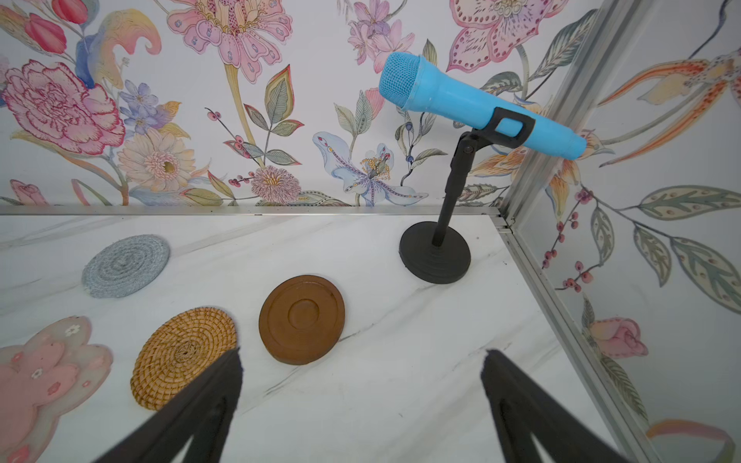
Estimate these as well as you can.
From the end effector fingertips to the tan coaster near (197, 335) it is 30.8 cm.
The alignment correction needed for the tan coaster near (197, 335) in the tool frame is 20.3 cm left and 16.8 cm down.
